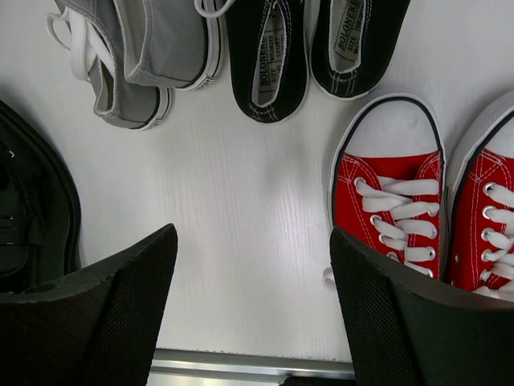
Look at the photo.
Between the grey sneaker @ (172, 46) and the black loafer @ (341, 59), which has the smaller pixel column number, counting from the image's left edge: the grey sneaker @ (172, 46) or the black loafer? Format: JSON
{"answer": "the grey sneaker"}
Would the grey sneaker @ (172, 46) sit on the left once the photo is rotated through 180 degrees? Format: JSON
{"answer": "no"}
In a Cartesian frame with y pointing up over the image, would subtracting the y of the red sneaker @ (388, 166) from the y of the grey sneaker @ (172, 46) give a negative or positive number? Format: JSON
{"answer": "positive"}
